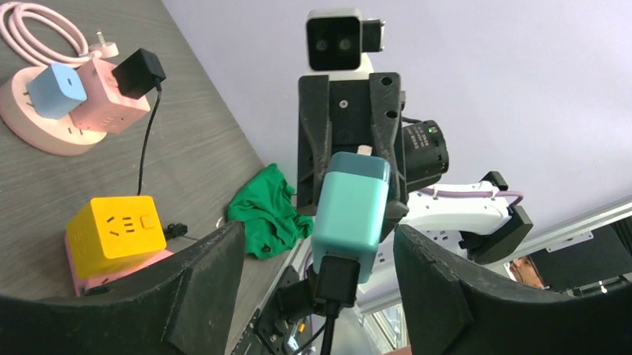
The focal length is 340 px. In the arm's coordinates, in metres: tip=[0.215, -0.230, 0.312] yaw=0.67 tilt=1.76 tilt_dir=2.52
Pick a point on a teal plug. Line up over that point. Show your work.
Teal plug: pixel (354, 189)
Spot straight below the gripper: (318, 228)
Error right in the image ~ -0.011 m (as if seen from straight overhead; perspective puts the point's pixel right of the landing spot)
Error up in the image ~ -0.006 m (as if seen from straight overhead; perspective puts the point's pixel above the landing spot)
Image right, in the arm's axes = (cos(yaw), sin(yaw)) = (cos(0.67), sin(0.67)) = (0.784, 0.621)
Image up, in the arm's axes = (-sin(yaw), cos(yaw)) = (-0.621, 0.784)
Move = error right * image right + error up * image up = -0.011 * (0.784, 0.621) + (-0.006) * (-0.621, 0.784) = (-0.005, -0.012) m
Goal = tip + move = (0.215, -0.230) + (-0.005, -0.012) = (0.210, -0.242) m
Distance to move = sqrt((-0.005)**2 + (-0.012)**2) = 0.013 m
Lined up before the move (within 0.02 m)? 0.013 < 0.02, so yes
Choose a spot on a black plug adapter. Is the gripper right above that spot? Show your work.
Black plug adapter: pixel (139, 75)
Spot straight below the gripper: (318, 228)
Error right in the image ~ -0.122 m
Error up in the image ~ 0.274 m
Image right, in the arm's axes = (cos(yaw), sin(yaw)) = (cos(0.67), sin(0.67)) = (0.784, 0.621)
Image up, in the arm's axes = (-sin(yaw), cos(yaw)) = (-0.621, 0.784)
Move = error right * image right + error up * image up = -0.122 * (0.784, 0.621) + 0.274 * (-0.621, 0.784) = (-0.266, 0.139) m
Goal = tip + move = (0.215, -0.230) + (-0.266, 0.139) = (-0.051, -0.091) m
Distance to move = sqrt((-0.266)**2 + 0.139**2) = 0.300 m
Lined up (within 0.02 m)? 0.300 >= 0.02, so no
